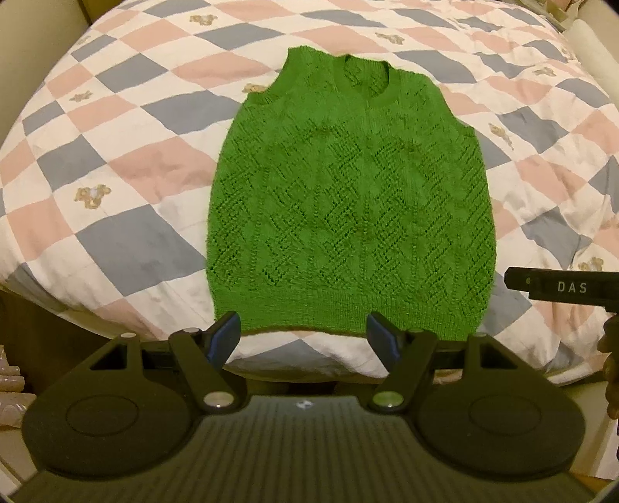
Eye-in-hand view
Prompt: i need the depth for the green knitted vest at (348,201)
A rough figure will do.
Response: About 0.38 metres

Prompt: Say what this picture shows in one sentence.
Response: A green knitted vest lies flat on a bed with a patterned cover, with a black gripper in the foreground.

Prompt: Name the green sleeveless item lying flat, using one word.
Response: Vest

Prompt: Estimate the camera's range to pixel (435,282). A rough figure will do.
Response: About 0.35 metres

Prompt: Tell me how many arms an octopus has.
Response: An octopus has eight arms.

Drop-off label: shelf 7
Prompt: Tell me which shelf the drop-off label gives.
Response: The drop-off label gives shelf 7.

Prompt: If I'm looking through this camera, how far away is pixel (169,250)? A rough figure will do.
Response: About 0.35 metres

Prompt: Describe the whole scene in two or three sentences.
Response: A green sleeveless knit with a lacy pattern is spread out on bedding patterned with pink, grey and white diamonds and small teddy bears. A black gripper with two blue-grey tips fills the bottom of the view. A dark bar marked DAS sticks in from the right, with part of a hand next to it.

